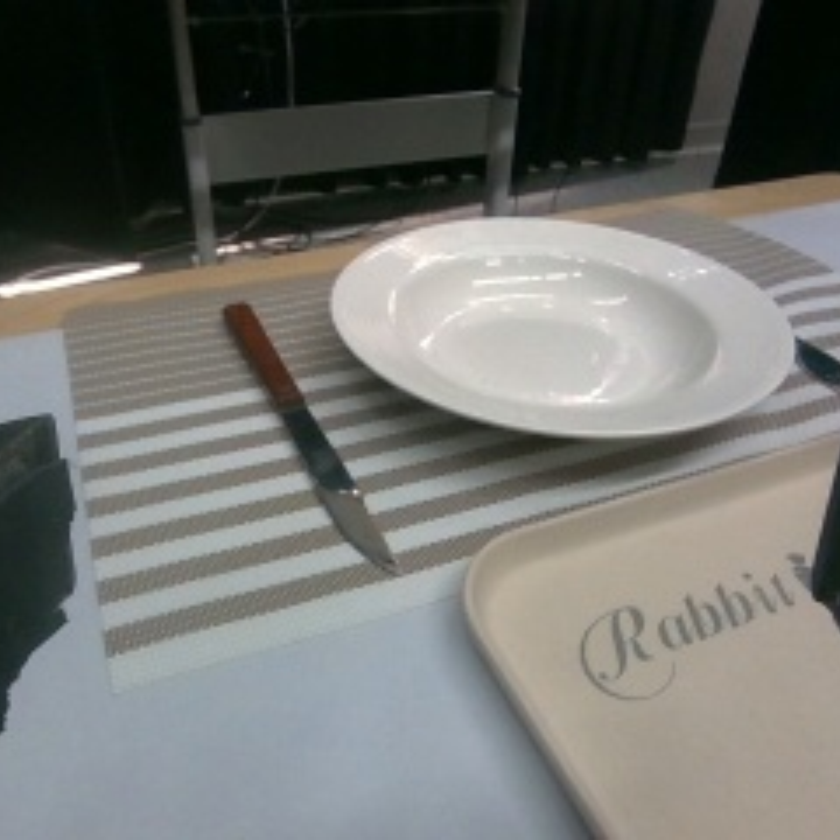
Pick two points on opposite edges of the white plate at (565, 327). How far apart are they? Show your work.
Real size ≈ 20.5 cm
Edge pixels: (332, 300), (791, 357)
Size in pixels = √((791 - 332)² + (357 - 300)²) = 463 px
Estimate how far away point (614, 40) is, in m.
2.390
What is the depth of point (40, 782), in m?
0.208
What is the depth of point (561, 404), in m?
0.344
